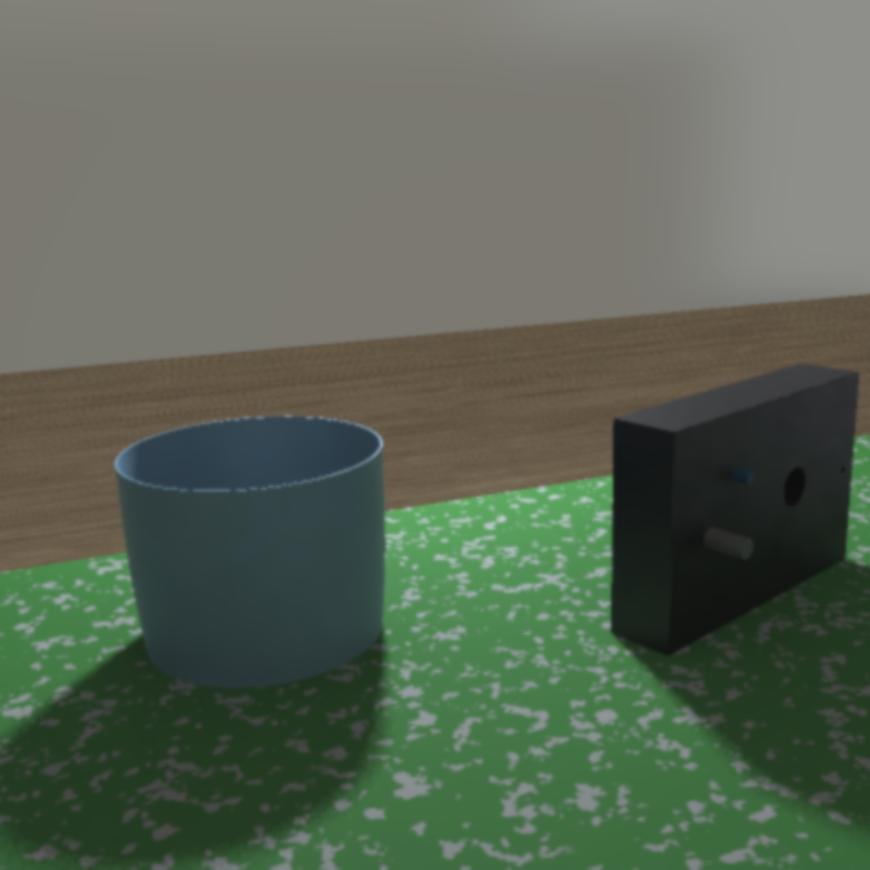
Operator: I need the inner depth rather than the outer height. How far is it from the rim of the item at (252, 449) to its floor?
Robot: 0.11 m.
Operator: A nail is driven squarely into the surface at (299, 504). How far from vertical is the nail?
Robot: 90°.
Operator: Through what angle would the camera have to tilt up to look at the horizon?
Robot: 16°.
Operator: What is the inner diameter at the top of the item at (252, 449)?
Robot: 0.14 m.
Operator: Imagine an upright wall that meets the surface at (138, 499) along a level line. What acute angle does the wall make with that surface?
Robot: 0°.
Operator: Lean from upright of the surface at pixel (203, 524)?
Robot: 0°.
